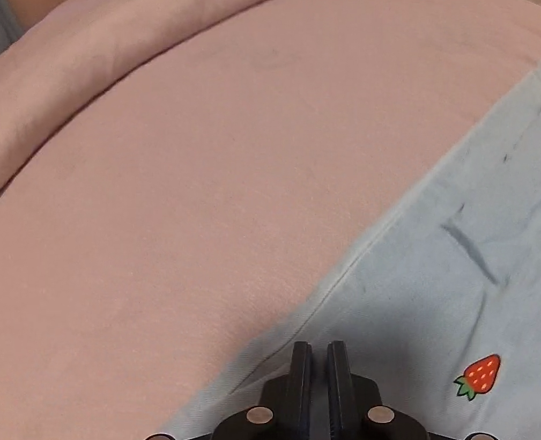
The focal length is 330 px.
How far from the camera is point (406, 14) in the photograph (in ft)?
0.962

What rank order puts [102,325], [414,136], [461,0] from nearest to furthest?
[102,325], [414,136], [461,0]

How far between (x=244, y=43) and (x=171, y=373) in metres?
0.300

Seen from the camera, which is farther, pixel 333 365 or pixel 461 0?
pixel 461 0

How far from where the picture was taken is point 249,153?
7.69 inches

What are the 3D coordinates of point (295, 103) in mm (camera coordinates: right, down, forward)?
(15, -80, 216)

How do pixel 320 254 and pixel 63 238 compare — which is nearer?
pixel 320 254

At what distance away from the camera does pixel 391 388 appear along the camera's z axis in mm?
105

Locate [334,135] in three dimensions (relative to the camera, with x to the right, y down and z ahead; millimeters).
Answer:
(37, -51, 190)

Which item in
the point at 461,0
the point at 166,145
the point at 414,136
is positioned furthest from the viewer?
the point at 461,0

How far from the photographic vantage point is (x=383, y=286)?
0.128 metres

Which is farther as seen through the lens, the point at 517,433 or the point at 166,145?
the point at 166,145

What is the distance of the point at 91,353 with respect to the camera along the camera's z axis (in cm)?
14.4

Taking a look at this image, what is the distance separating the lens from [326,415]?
10.5 centimetres

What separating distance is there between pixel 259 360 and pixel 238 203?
8.2 cm

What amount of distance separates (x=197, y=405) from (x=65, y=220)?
17.1cm

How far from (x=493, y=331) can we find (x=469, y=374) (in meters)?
0.021

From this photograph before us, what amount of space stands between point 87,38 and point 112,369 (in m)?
0.348

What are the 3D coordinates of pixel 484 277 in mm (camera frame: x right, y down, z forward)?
(91, 23, 119)

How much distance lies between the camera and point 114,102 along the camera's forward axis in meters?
0.299

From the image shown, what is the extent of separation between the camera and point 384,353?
0.113 m

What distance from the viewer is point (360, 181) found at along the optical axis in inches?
6.54

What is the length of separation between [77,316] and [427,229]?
0.191 m
